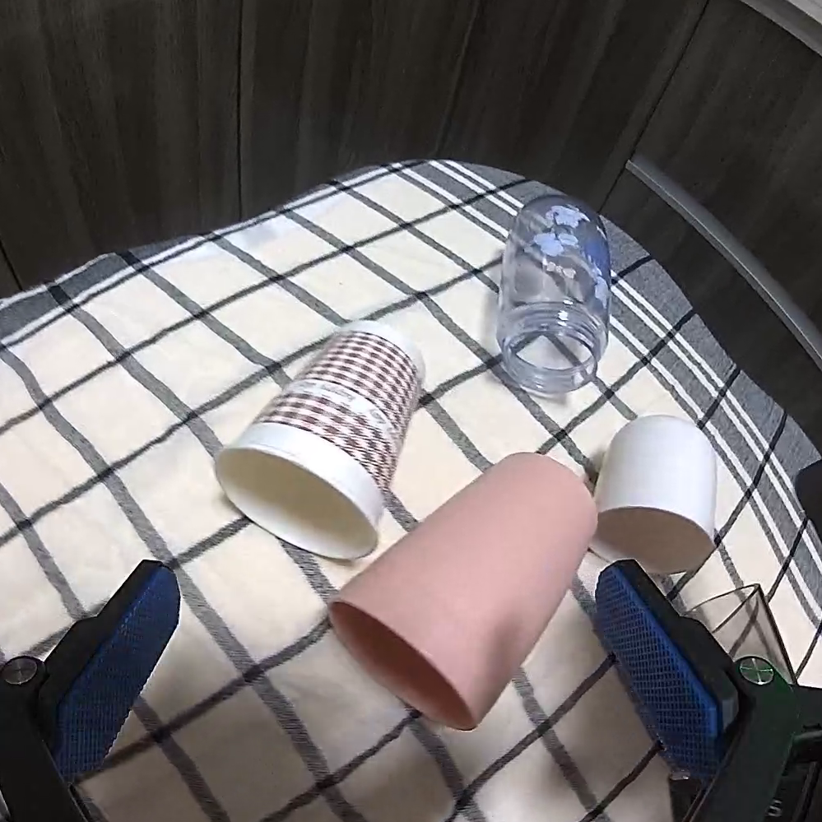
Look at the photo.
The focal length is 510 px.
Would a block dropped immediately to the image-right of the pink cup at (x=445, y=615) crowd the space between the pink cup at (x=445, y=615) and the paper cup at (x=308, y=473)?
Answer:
No
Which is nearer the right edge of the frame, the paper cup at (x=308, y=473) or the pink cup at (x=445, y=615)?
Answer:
The pink cup
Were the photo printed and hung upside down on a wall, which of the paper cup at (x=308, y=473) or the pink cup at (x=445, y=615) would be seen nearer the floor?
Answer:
The paper cup
